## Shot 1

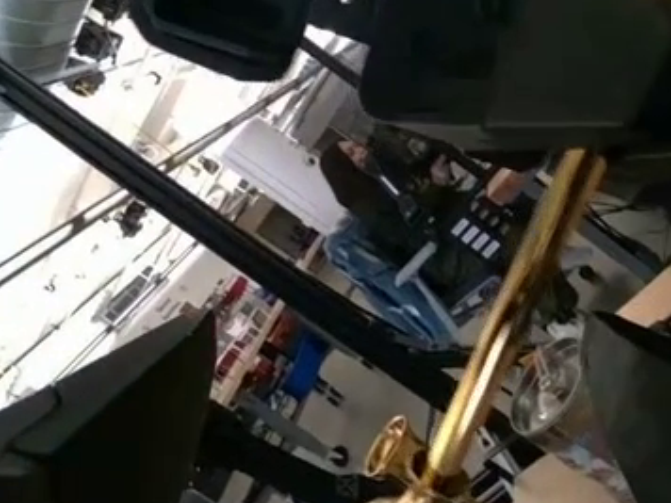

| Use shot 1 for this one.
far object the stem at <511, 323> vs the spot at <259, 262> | The spot at <259, 262> |
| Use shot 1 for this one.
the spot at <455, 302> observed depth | 2.38m |
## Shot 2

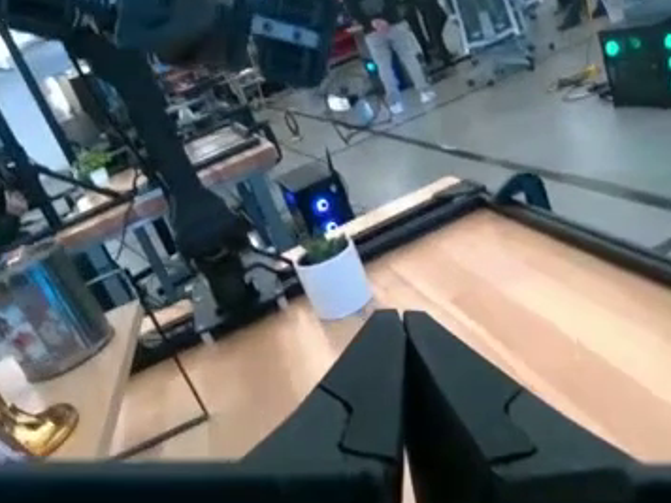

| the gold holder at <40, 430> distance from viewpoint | 0.39m |
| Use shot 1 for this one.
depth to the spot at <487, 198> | 2.07m |
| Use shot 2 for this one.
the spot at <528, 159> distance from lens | 3.52m |
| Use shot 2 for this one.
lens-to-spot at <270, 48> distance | 0.37m |
